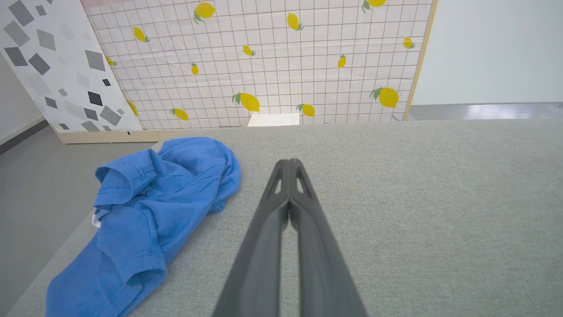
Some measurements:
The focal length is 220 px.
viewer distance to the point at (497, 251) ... 20.3 centimeters
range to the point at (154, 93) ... 95.3 centimeters
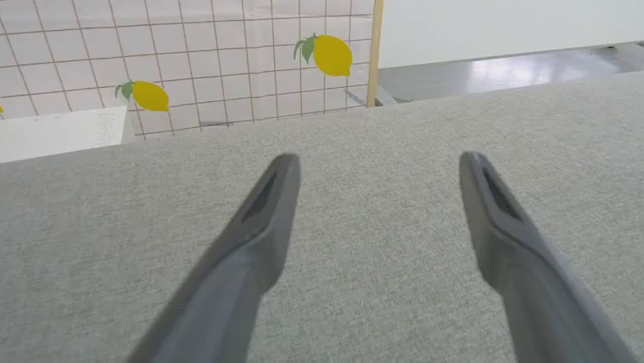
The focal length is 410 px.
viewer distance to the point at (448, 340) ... 15.5 centimeters
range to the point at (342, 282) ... 17.6 centimeters
